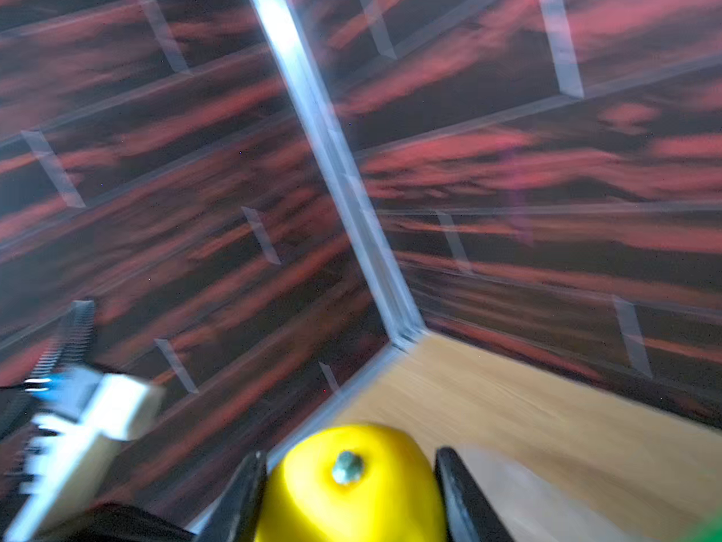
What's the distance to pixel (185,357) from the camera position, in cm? 65 cm
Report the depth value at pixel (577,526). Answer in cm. 43 cm
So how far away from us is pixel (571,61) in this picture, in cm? 36 cm
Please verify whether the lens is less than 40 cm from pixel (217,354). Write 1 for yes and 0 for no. 0
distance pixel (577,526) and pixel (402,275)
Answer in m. 0.48 m
